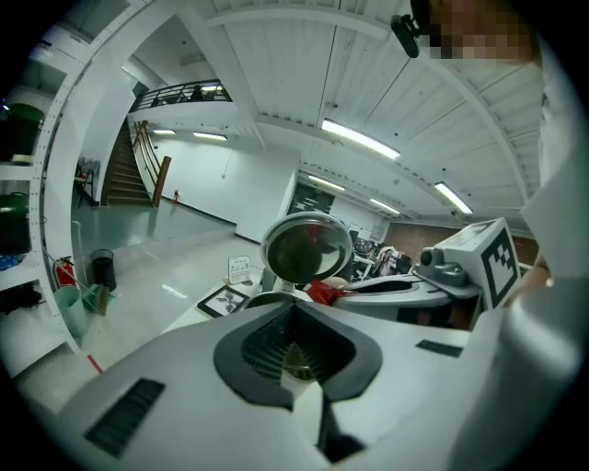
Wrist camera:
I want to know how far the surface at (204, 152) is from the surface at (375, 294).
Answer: 5.281 m.
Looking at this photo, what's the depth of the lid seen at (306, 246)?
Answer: 0.185 m.
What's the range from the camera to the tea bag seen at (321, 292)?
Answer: 0.129 m.
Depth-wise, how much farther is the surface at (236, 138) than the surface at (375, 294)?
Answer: 3.421 m.
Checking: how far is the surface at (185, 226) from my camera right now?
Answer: 2.471 m.
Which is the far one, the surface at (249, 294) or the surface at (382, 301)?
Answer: The surface at (249, 294).
